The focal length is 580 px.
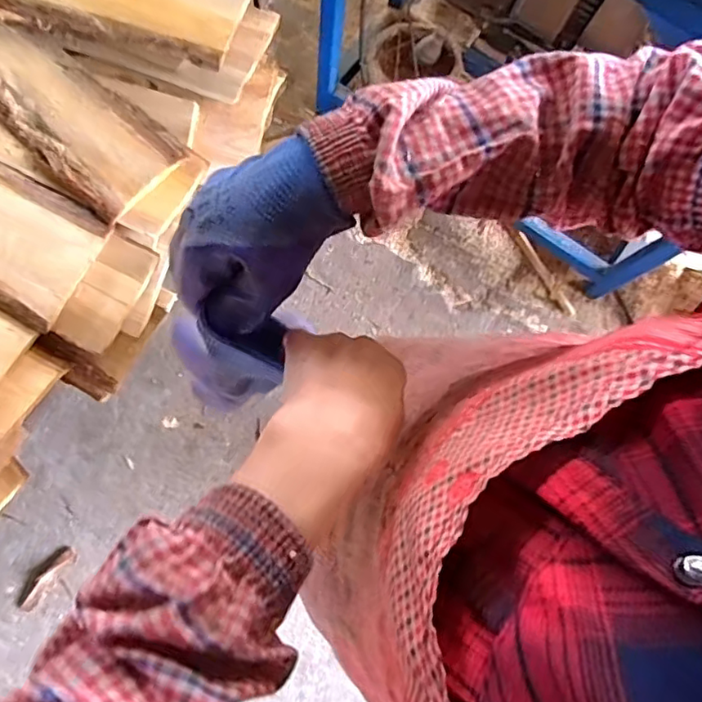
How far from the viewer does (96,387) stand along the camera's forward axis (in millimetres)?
1006

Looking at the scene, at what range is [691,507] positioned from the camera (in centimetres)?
20.7

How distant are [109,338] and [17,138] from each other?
412mm

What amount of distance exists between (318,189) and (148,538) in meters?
0.19

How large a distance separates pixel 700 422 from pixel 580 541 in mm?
60

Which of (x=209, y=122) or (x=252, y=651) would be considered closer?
(x=252, y=651)

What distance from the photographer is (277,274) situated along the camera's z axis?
326 mm

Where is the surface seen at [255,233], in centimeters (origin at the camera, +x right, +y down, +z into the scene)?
(-5.2, -6.3, 30.6)

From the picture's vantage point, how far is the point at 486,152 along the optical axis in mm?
305

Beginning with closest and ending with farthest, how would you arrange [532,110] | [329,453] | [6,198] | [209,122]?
[329,453] → [532,110] → [6,198] → [209,122]

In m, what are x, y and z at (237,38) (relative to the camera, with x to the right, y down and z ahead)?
(-0.226, -0.620, 1.103)

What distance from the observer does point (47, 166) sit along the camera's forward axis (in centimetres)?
98.7

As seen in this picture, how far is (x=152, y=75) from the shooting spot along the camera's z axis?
1.05 meters

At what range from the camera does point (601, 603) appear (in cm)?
20.3

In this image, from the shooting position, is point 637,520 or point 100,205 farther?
point 100,205

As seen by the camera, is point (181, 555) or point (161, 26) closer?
point (181, 555)

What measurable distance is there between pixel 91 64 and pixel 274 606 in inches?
44.12

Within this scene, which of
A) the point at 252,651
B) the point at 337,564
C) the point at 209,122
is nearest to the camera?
the point at 252,651

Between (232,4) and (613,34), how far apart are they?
86.2 cm

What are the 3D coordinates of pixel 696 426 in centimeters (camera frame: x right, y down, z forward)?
(12.3, 2.6, 21.9)

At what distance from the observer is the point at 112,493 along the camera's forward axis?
1.34 meters

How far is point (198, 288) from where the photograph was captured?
0.33 metres

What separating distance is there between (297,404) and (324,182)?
11.6 cm
